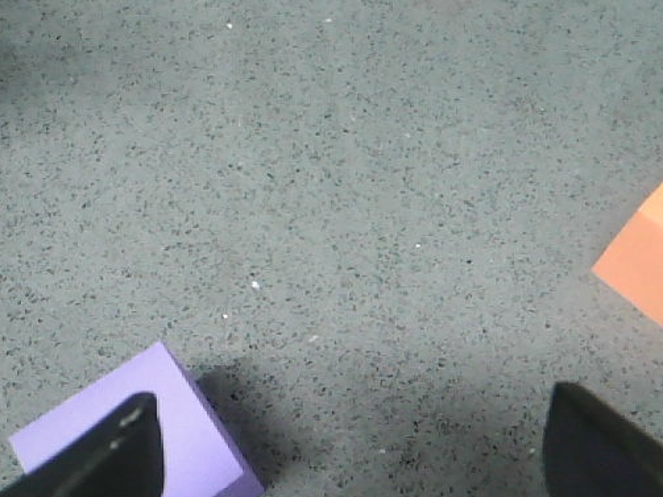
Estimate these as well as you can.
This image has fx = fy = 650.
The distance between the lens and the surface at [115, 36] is 15.4 in.
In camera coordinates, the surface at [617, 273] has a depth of 12.0 in.
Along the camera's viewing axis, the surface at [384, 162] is 13.8 in out.
